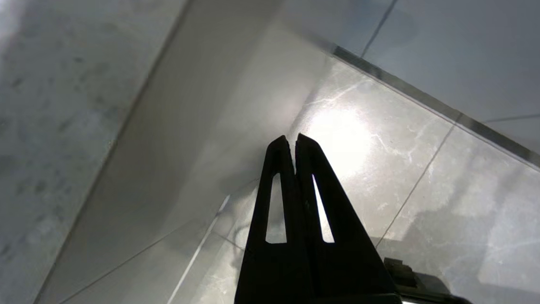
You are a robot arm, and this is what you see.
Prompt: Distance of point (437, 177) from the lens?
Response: 85.2 cm

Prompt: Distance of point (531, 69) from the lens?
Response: 45.1 cm

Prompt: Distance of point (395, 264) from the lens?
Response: 80.1 cm

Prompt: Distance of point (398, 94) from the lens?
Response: 86.5 cm

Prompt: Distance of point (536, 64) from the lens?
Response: 43.7 cm

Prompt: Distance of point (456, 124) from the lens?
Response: 84.7 cm

